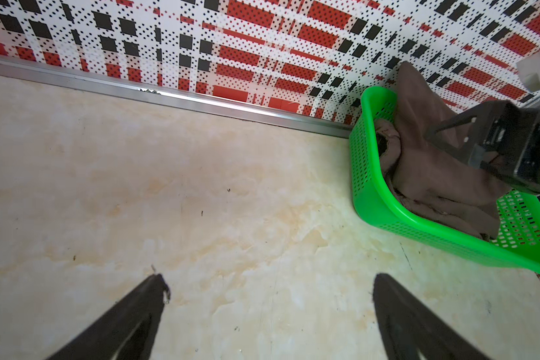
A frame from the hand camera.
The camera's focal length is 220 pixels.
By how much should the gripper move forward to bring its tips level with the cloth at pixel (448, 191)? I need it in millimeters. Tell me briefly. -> 236 mm in the pointing direction.
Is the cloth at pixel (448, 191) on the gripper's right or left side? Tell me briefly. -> Looks like right.
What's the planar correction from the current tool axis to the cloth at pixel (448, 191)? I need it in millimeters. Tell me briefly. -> It's 294 mm right and 115 mm down.
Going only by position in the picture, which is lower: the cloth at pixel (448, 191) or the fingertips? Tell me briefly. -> The fingertips are lower in the picture.
